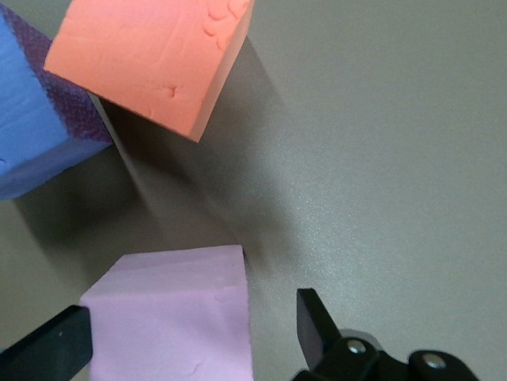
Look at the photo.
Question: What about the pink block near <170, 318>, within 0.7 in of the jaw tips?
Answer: no

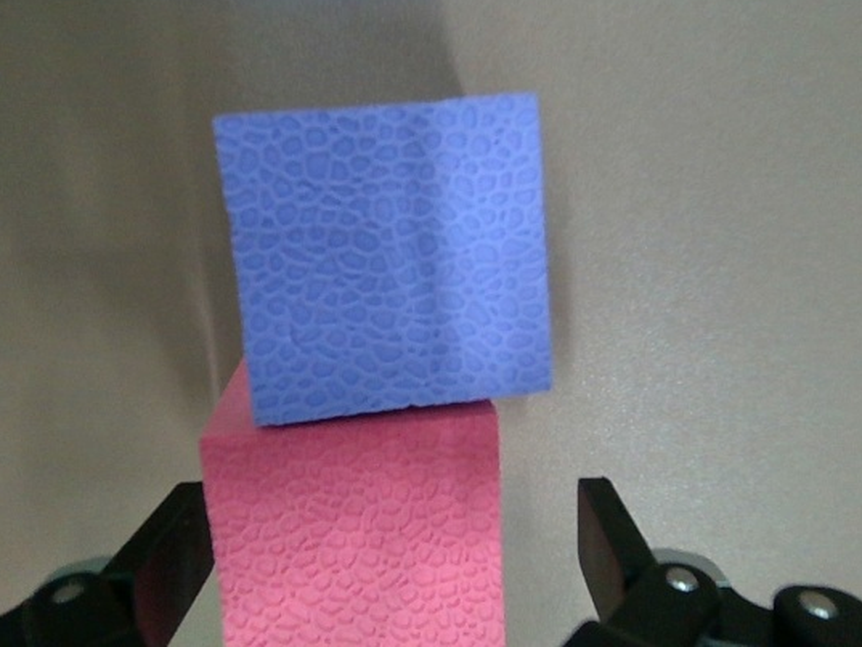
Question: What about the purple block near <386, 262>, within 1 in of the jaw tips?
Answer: no

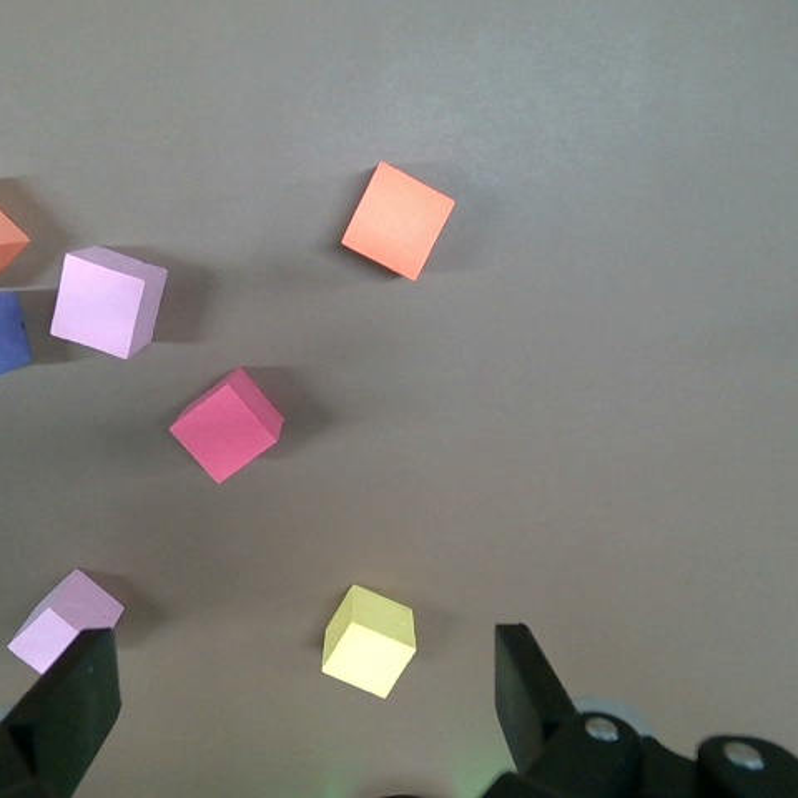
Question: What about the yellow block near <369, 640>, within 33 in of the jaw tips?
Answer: yes

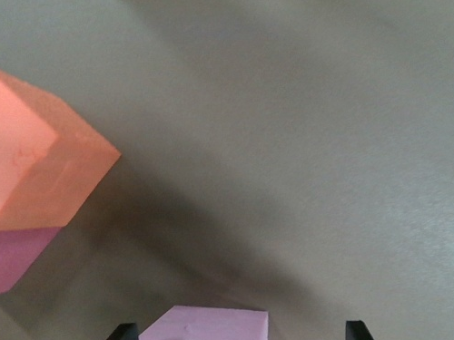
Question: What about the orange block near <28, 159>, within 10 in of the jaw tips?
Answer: yes

